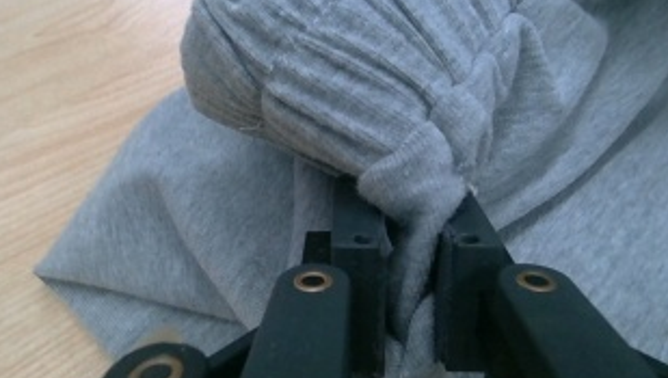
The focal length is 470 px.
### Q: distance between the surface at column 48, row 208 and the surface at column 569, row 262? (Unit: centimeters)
around 15.0 centimeters

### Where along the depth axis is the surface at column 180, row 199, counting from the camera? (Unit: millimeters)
around 120 millimeters

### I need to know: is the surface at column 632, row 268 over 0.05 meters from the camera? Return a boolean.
true

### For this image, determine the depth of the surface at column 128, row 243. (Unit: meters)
around 0.112 meters

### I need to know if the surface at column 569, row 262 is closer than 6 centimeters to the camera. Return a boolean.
false

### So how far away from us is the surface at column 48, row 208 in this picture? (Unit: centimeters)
around 14.6 centimeters

